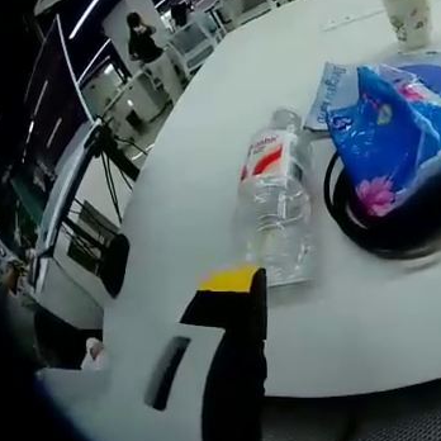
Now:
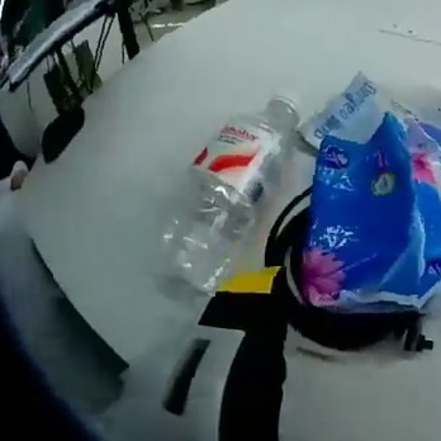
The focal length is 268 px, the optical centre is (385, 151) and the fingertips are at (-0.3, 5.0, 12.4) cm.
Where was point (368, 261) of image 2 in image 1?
[403, 162]
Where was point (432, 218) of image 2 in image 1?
[432, 113]
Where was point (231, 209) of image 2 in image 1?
[286, 192]
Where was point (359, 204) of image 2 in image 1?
[374, 137]
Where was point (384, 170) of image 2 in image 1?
[379, 106]
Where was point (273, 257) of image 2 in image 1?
[336, 215]
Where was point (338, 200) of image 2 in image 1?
[359, 145]
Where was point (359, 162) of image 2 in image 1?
[359, 115]
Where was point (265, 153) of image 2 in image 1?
[289, 142]
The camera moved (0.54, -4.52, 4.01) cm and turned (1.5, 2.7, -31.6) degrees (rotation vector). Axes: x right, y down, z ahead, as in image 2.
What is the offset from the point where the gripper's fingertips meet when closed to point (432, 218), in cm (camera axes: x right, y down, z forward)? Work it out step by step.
In image 1: (432, 113)
Lens distortion: small
Without the rotation = (432, 113) rotated by (-1.5, -2.7, 31.6) degrees = (431, 147)
Disparity in y = 147 - 218 = -71 px
Pixels from centre = 147 - 151 = -4 px
Depth = (focal length * move down - pixels from centre * move ahead) / disparity = (268 * (-4.52) - (-4) * 4.01) / (-71) = (-1211.36 - (-16.04)) / (-71) = -1195.32 / (-71) = 16.8 cm
Right of the camera: about 3.0 cm
Down from the camera: about 4.4 cm
From the fingertips = (right, down, depth) - fingertips = (3.0, 4.4, 16.8) - (-0.3, 5.0, 12.4) = (3.3, -0.6, 4.4) cm
Between the fingers? no
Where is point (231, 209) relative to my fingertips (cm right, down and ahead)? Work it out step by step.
In image 1: (286, 192)
Lens distortion: too large to triangulate
Estimated depth: about 13.6 cm
Right of the camera: about -9.1 cm
Down from the camera: about 3.4 cm
From the fingertips = (right, down, depth) - fingertips = (-9.1, 3.4, 13.6) - (-0.3, 5.0, 12.4) = (-8.8, -1.6, 1.2) cm
Between the fingers? no
